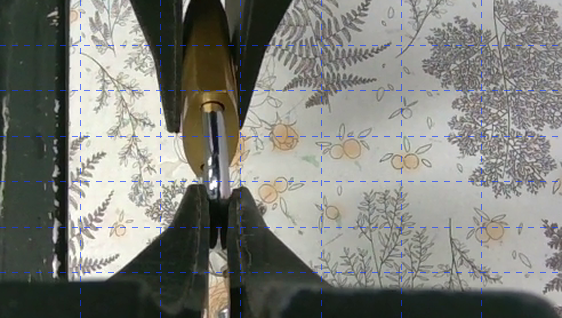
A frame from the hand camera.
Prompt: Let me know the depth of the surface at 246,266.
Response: Depth: 8.7cm.

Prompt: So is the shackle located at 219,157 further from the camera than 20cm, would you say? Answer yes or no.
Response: no

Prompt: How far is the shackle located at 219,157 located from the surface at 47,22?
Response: I'd say 30.4cm.

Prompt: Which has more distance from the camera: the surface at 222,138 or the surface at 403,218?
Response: Looks like the surface at 403,218.

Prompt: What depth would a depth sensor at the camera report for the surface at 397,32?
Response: I'd estimate 34.0cm.

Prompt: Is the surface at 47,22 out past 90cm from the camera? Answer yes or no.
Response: no

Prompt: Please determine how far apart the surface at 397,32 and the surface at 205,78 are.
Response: Close to 23.3cm.

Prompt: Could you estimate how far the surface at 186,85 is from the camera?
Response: I'd say 14.7cm.

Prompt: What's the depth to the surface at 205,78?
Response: About 13.9cm.

